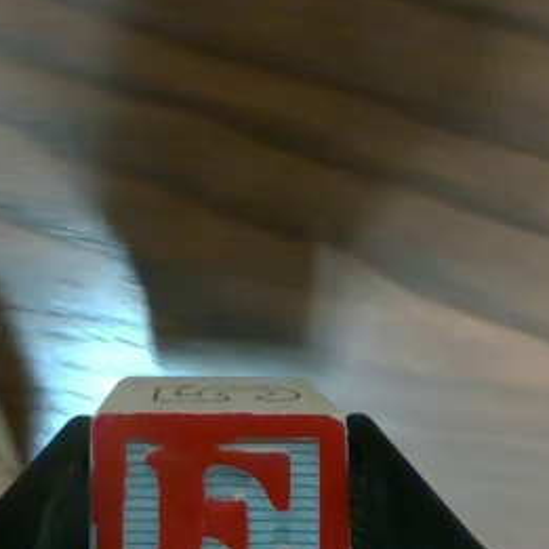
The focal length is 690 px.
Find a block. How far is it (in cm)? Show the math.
Position in the image: (217, 449)
Endpoints: (91, 486), (346, 486)
Apparent span = 346 - 91 = 255 px
True span: about 2.8 cm
Distance = focal length * true span / apparent span = 690 * 2.8 / 255 = 7.6 cm
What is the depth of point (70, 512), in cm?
7.3
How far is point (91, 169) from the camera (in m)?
0.111
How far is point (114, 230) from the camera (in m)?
0.115
